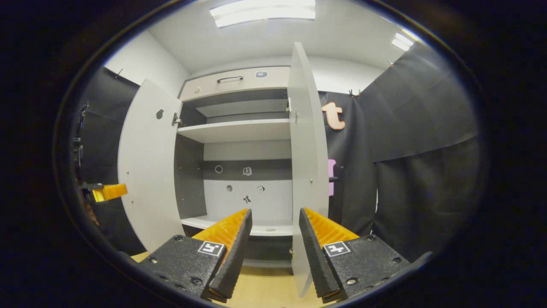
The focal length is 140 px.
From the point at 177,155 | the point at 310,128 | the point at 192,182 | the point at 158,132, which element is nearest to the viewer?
the point at 310,128

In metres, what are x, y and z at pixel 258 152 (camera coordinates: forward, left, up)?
(0.780, 0.090, 0.030)

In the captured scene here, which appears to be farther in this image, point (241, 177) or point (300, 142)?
point (241, 177)

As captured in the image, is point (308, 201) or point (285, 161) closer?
point (308, 201)

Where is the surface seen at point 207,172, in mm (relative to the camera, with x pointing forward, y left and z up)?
(775, 416, -109)

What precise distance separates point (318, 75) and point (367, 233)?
6.945 feet

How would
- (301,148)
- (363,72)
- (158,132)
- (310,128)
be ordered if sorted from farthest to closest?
(363,72), (158,132), (301,148), (310,128)

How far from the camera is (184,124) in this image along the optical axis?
54.4 cm

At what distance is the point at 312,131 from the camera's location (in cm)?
20.3

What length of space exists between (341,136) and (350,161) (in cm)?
24.8

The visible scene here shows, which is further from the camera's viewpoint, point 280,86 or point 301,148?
point 280,86

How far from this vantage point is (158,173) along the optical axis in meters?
0.39

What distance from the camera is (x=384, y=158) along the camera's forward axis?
0.80m

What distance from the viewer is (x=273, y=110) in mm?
714

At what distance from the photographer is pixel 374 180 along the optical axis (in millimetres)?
907

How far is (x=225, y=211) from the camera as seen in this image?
2.437 feet

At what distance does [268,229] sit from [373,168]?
3.221 feet

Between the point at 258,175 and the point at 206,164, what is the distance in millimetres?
338

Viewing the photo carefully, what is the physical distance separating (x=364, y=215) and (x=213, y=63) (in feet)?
9.51

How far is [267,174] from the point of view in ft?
2.53

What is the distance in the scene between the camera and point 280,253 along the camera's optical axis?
556 mm

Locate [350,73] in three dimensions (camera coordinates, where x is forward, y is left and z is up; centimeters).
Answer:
(144.2, -113.3, 142.0)

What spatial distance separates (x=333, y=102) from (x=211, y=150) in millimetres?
1116
